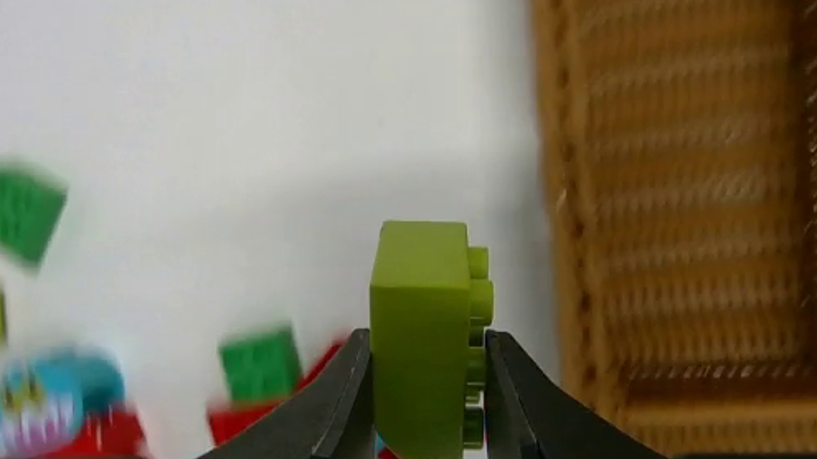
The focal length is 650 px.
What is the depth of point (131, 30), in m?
0.32
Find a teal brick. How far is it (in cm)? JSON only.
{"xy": [22, 203], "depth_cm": 32.1}
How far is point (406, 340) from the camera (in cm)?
12.7
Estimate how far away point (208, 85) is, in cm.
31.5
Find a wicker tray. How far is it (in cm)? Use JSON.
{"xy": [748, 2], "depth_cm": 26.0}
